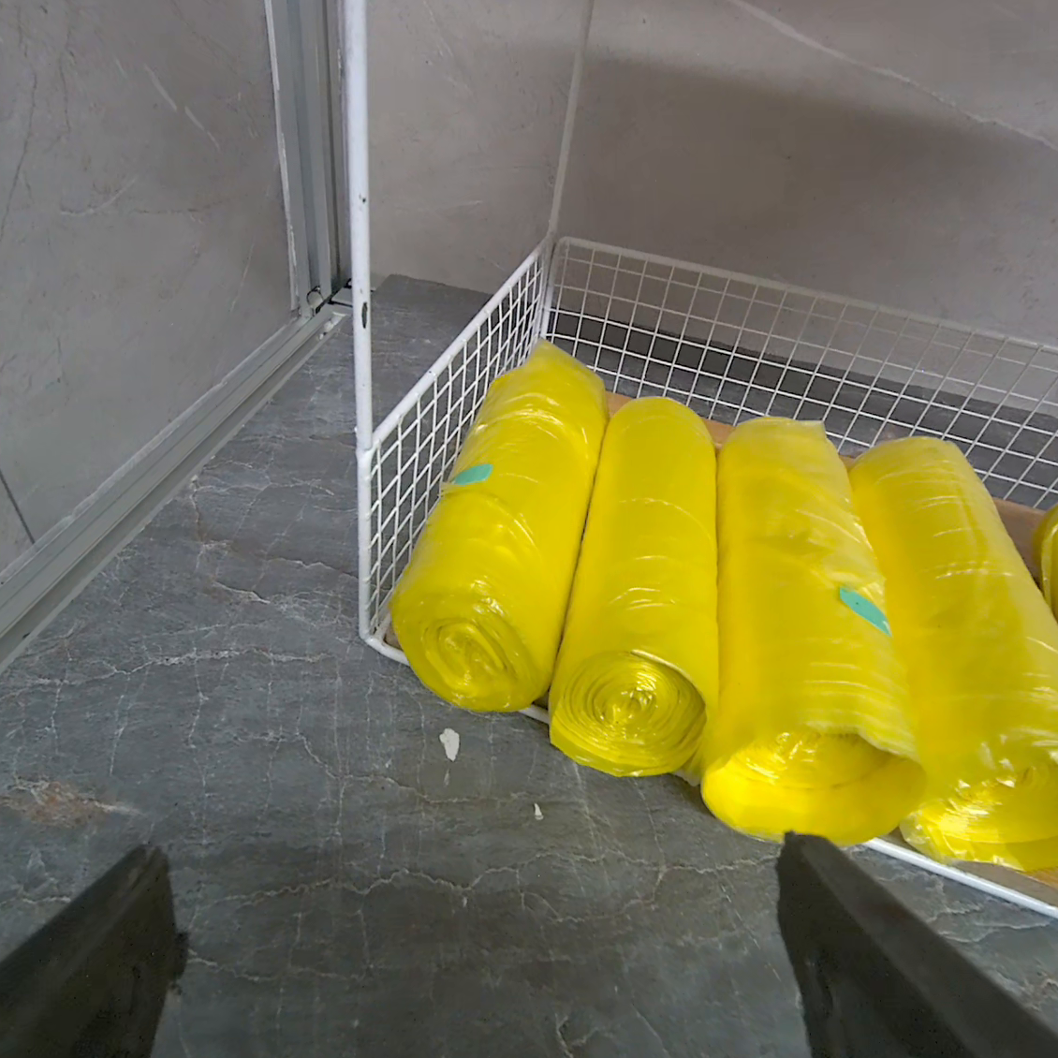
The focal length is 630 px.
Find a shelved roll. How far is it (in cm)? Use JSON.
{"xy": [490, 573], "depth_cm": 17.6}
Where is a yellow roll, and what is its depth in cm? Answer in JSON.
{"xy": [1033, 796], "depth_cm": 16.8}
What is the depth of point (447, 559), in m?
0.180
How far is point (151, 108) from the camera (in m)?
0.326
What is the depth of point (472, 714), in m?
0.211
